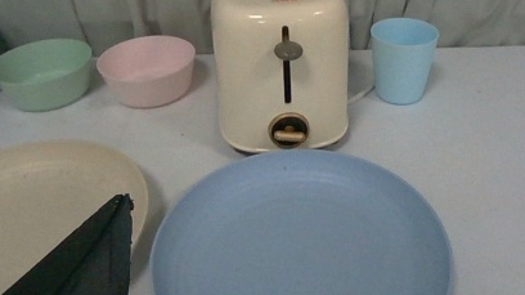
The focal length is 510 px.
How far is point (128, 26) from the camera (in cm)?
69.0
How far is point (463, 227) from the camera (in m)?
0.439
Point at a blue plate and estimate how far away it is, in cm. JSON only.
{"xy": [301, 263], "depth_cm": 40.1}
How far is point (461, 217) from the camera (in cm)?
45.0
